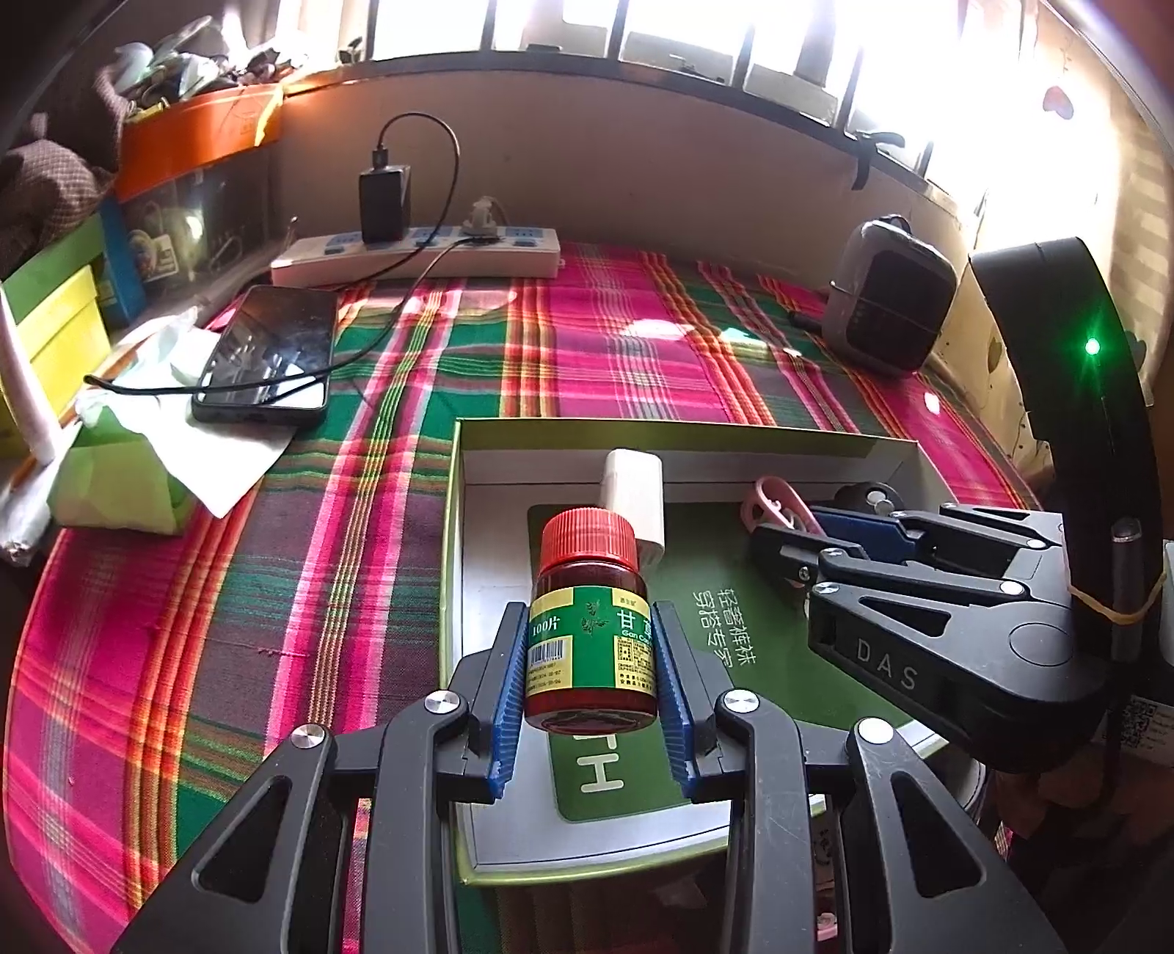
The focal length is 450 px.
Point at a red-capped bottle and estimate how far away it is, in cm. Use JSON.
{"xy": [588, 643], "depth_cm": 9.5}
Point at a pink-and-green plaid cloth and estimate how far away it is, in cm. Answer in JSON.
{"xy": [291, 581], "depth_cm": 14.3}
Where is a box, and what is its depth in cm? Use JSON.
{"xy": [564, 820], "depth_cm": 10.5}
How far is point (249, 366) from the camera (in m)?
0.183
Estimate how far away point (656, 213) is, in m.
0.431
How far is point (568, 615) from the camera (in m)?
0.101
